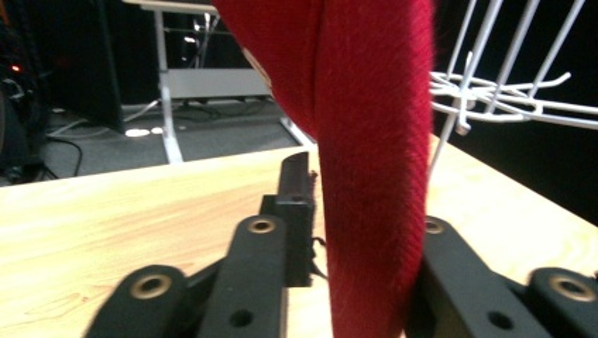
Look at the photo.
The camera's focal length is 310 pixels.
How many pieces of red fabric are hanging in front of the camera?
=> There is one piece of red fabric.
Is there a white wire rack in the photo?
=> Yes, there is a white wire rack at the right.
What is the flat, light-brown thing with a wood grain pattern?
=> It is a tabletop with a wood-grain surface.
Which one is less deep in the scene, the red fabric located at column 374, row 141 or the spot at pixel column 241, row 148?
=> red fabric located at column 374, row 141
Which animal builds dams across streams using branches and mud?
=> The beaver
